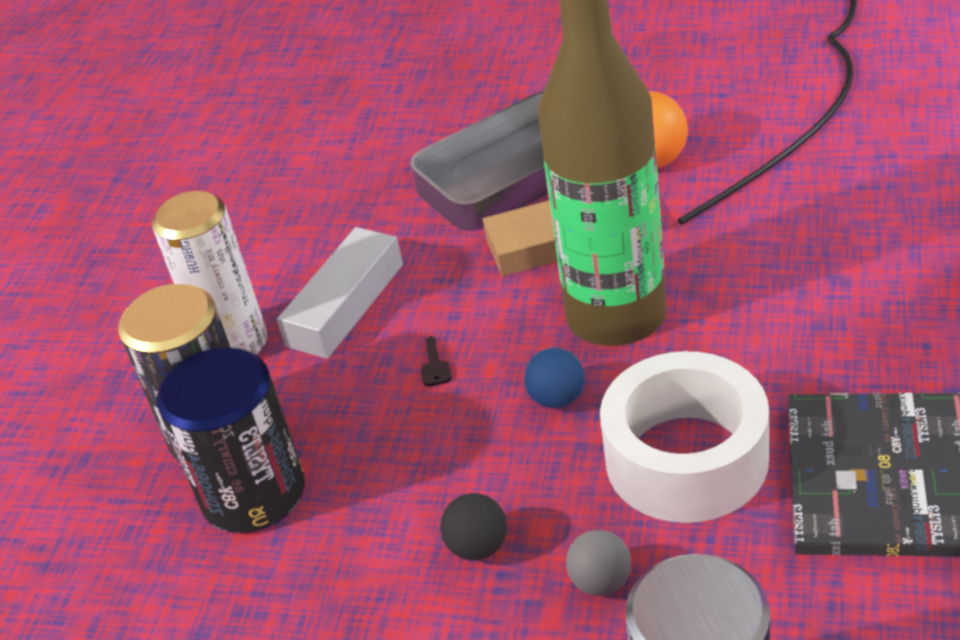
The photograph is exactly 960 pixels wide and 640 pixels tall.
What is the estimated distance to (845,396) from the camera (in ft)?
3.136

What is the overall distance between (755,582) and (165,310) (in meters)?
0.435

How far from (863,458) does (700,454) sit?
0.371 ft

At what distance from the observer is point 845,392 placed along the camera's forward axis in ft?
3.192

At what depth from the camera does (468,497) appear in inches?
35.30

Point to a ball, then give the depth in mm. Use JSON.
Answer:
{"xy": [598, 563], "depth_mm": 852}

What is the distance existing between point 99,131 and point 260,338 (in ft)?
1.268

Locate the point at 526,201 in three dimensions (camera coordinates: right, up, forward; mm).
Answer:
(38, 98, 1172)

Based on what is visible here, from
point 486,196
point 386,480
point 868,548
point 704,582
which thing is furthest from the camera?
point 486,196

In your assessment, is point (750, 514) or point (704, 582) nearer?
point (704, 582)

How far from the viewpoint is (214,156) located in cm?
129.1

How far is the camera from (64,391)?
3.562 feet

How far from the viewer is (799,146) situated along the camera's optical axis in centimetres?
117.7

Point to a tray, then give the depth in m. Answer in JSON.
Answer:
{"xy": [485, 167], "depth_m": 1.216}

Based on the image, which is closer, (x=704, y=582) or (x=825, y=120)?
(x=704, y=582)

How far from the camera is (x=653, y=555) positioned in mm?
895

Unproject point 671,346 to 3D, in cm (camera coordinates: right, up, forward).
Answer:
(13.9, -1.9, 102.9)

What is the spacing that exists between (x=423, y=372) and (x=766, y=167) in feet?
1.120

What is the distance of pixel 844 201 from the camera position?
1121mm
